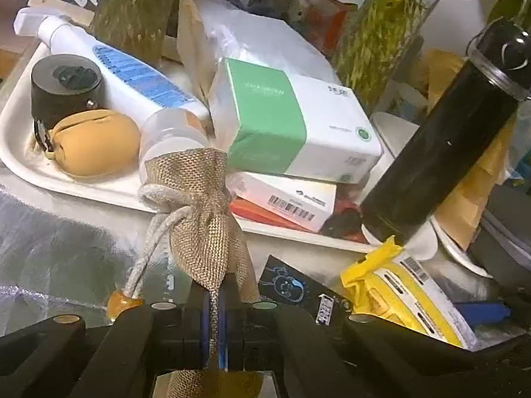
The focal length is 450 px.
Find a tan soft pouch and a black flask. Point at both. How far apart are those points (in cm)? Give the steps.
Tan soft pouch: pixel (94, 143), depth ≈ 30.3 cm
Black flask: pixel (497, 76), depth ≈ 30.2 cm
Gap across the image ≈ 31.9 cm
Depth gap = 30.3 - 30.2 = 0.1 cm
Straight-line distance = √(gap across the image² + depth gap²) = √(31.9² + 0.1²) = 31.9 cm
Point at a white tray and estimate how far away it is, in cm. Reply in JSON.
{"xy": [18, 152], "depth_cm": 30.6}
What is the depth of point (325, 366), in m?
0.074
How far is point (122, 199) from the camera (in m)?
0.305
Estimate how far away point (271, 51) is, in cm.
42.1
